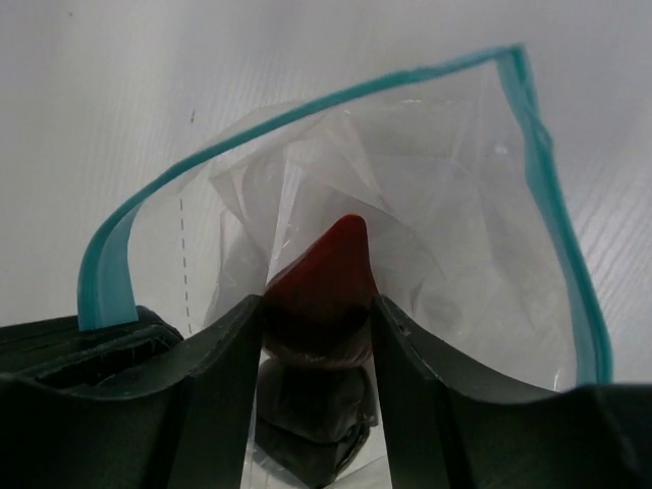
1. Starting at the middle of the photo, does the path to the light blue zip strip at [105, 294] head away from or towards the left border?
towards
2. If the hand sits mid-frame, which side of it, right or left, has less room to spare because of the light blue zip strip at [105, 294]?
left
